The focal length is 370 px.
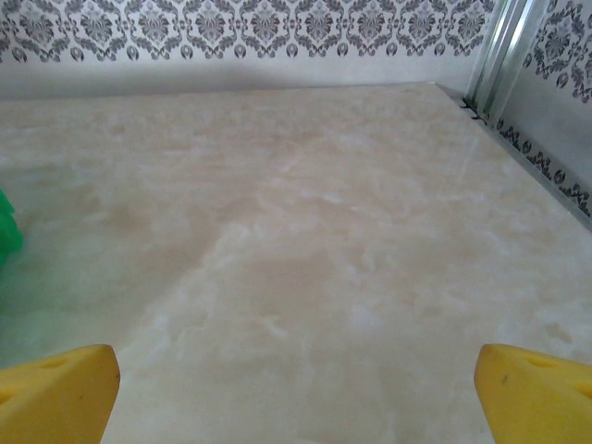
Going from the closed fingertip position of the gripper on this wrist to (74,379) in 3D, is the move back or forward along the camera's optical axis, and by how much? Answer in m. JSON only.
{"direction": "back", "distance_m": 0.017}

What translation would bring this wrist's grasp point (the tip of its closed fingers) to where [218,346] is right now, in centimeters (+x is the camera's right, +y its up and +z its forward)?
(-4.2, -2.9, 10.0)

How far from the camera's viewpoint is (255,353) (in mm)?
191

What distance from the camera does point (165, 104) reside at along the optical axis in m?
0.404

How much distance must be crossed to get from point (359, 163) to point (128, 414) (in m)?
0.253

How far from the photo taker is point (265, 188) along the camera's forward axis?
296mm

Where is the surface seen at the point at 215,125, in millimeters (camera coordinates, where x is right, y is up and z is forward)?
(-82, 103, 371)

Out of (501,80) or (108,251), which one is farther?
(501,80)

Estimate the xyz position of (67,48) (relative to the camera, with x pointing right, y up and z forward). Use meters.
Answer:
(-0.249, 0.193, 0.392)

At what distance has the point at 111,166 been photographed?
0.314 metres

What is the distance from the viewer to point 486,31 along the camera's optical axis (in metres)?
0.429

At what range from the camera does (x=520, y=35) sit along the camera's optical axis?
40.6 centimetres

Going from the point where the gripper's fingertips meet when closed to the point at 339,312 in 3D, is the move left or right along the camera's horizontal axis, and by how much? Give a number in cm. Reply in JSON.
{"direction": "right", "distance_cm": 2.4}

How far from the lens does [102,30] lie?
384 mm

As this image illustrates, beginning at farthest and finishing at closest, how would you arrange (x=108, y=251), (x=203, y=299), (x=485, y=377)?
(x=108, y=251), (x=203, y=299), (x=485, y=377)

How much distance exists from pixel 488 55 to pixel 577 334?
364 mm

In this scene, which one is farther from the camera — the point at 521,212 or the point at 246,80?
the point at 246,80

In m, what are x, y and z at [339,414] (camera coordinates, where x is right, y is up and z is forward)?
(0.020, -0.089, 0.169)

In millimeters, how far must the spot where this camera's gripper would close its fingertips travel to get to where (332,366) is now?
102

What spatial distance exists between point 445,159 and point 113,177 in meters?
0.292

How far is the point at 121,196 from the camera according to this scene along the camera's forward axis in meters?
0.284

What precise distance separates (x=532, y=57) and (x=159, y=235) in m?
0.440

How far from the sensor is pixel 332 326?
0.670 ft

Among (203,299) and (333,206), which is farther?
(333,206)

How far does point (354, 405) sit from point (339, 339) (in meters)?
0.036

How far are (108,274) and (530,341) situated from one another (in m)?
0.252

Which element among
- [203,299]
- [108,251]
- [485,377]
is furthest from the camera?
[108,251]
